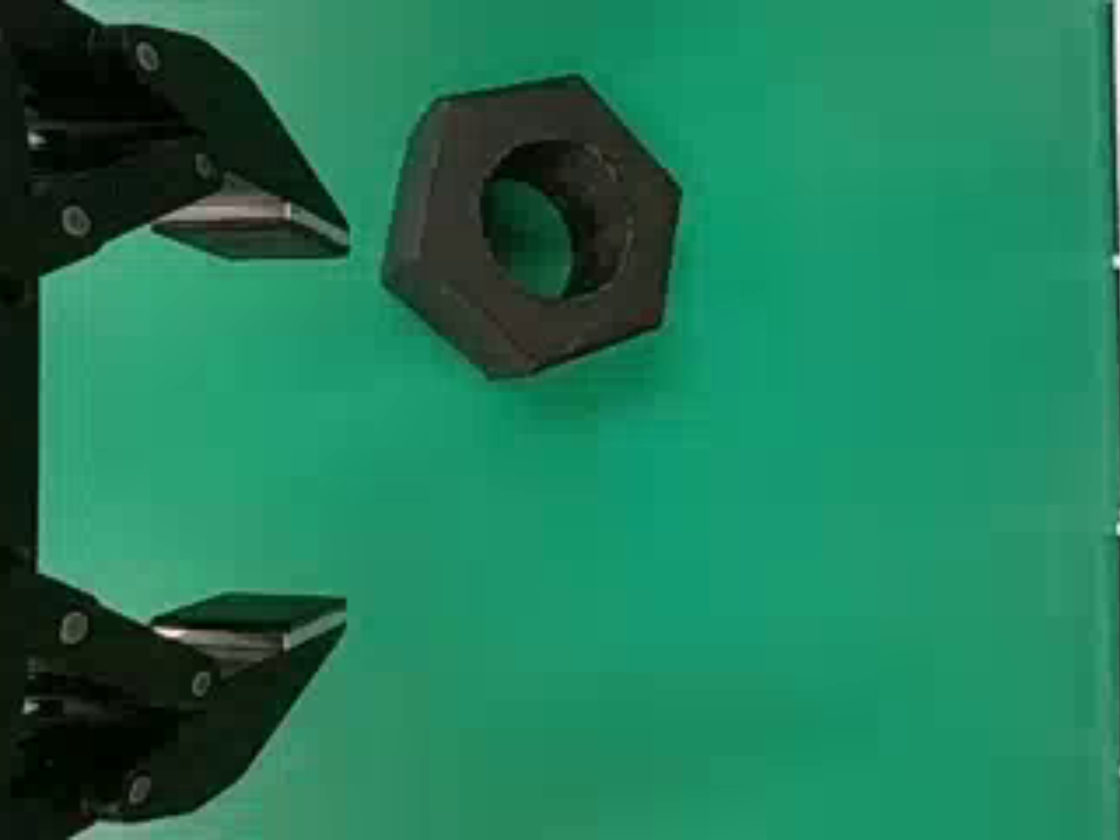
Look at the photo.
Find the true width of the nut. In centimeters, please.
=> Roughly 8.8 centimeters.
